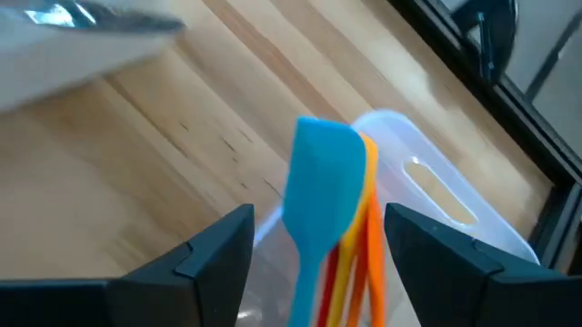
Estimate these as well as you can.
<question>Suppose the image is rotated 180 degrees. Which of the knife @ [82, 14] or the blue spatula @ [328, 157] would end up nearer the bottom edge?
1: the blue spatula
2: the knife</question>
<answer>2</answer>
<question>If the wrist camera were remounted upside down, on which side of the gripper would the knife @ [82, 14] show up in its photos, right or left?
1: left
2: right</question>
<answer>2</answer>
<question>Putting the knife @ [82, 14] and the blue spatula @ [328, 157] in a lunchbox without changing their sideways order in the image, on which side does the knife @ [82, 14] end up: right or left?
1: right
2: left</question>
<answer>2</answer>
